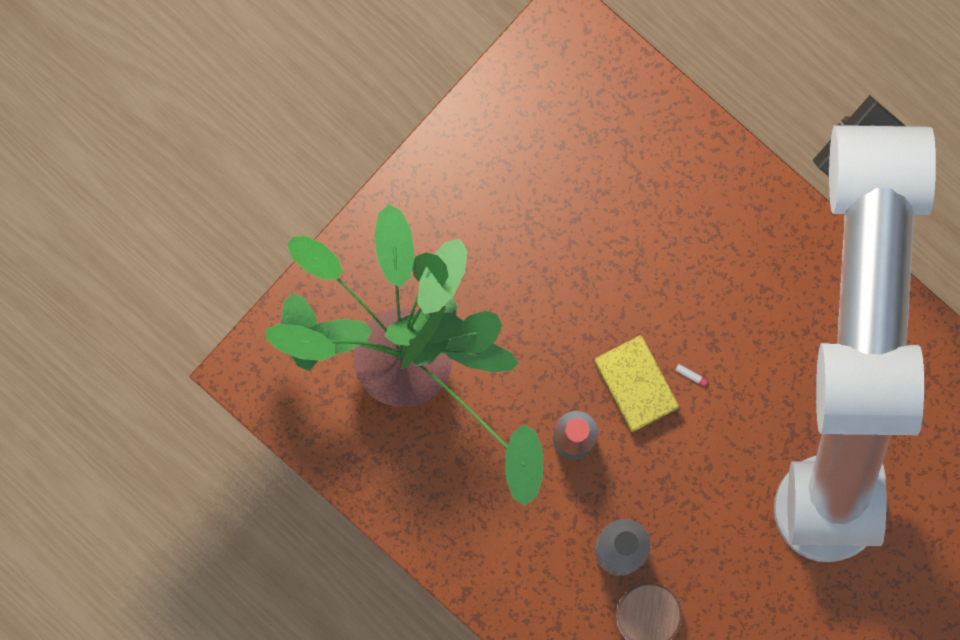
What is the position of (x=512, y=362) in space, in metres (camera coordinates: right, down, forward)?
(0.040, 0.052, 4.332)

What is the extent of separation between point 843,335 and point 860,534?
0.41m

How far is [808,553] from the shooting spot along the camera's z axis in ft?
14.90

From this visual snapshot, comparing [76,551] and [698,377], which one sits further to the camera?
[76,551]

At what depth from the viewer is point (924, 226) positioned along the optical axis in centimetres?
524.6

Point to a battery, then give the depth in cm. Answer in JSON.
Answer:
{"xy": [691, 375], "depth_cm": 459.1}

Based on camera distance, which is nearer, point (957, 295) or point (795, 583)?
point (795, 583)

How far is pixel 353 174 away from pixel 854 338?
4.370 ft

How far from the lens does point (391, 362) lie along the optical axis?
4487 millimetres

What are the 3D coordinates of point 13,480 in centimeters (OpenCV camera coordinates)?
(-69.0, 23.8, 519.6)

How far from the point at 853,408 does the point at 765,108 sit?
126.5 cm

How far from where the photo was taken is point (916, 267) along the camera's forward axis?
523.9 centimetres

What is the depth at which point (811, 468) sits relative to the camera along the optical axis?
4440mm

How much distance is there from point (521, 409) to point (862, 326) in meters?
0.64

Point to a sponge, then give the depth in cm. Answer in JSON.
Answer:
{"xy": [636, 384], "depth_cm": 456.3}

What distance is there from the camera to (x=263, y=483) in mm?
5198

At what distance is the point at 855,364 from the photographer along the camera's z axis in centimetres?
407.6

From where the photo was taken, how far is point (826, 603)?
4.57 meters
